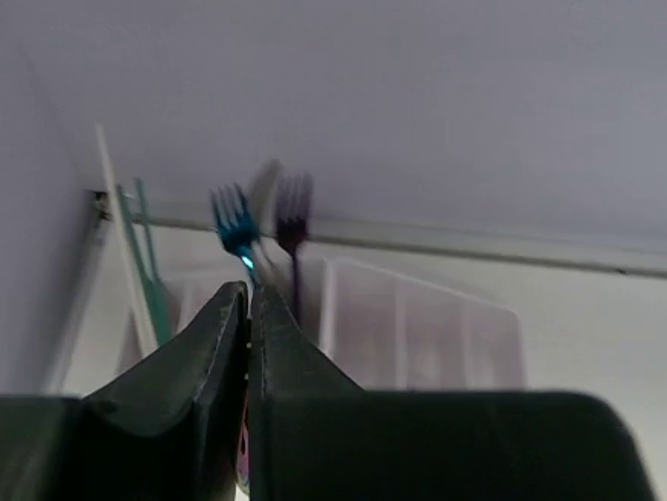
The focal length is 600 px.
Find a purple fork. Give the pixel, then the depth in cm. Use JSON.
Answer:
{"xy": [291, 209], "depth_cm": 38.6}

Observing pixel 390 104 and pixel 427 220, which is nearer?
pixel 390 104

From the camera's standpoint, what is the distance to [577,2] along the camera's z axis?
0.358 m

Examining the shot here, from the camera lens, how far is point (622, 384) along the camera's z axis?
51.5cm

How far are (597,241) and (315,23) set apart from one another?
34.8 centimetres

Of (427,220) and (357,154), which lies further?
(427,220)

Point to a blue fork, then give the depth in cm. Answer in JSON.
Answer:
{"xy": [233, 216], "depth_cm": 37.0}

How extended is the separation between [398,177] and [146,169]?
231 mm

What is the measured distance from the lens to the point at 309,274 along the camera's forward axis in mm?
406

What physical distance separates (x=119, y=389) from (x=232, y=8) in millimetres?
348

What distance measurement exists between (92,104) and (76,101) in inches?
0.50

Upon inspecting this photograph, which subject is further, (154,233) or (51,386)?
(154,233)

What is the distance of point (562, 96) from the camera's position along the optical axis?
42.6cm

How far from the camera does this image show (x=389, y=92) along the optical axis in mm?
434

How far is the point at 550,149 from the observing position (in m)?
0.474

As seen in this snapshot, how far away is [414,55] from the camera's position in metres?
0.402

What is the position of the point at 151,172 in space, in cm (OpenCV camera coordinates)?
(-17.1, -7.3, 54.4)

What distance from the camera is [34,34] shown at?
0.407 metres

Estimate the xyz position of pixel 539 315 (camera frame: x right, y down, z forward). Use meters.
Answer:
(0.178, 0.057, 0.540)
